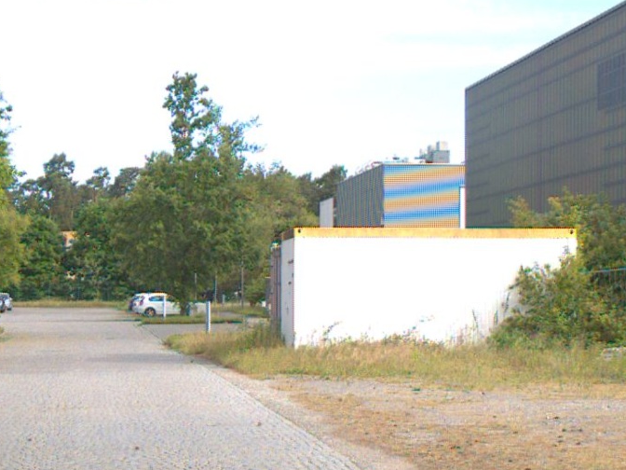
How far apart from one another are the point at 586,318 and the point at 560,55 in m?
26.6

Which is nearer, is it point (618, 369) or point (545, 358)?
point (618, 369)

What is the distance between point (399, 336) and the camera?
1280 inches

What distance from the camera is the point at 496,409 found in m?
19.8

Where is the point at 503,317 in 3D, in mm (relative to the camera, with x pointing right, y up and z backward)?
(4036, -1697, -33016)

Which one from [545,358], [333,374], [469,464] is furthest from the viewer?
[545,358]

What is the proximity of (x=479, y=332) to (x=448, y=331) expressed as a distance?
0.63m

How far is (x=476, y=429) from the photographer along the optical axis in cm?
1716

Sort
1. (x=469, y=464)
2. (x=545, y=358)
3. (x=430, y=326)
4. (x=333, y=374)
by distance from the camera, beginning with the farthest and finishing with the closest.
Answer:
(x=430, y=326) → (x=545, y=358) → (x=333, y=374) → (x=469, y=464)

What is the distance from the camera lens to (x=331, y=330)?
1282 inches

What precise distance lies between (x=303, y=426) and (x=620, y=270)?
18.4 m

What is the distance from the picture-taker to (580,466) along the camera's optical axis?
45.1ft

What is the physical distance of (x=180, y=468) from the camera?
43.1 feet

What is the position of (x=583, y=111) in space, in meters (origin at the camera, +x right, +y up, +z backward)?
(9.41, 4.12, -54.63)

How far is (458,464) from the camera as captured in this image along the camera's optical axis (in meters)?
13.7

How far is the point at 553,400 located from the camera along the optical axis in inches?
827

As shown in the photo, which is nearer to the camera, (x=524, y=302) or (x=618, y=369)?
(x=618, y=369)

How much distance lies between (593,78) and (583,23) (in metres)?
2.12

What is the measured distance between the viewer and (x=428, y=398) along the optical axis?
2173cm

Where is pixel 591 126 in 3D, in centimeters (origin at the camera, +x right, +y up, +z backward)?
(949, 354, -5364)

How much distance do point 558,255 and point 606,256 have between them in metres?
1.88

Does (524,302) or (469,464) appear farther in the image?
(524,302)

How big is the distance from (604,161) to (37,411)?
3620 centimetres
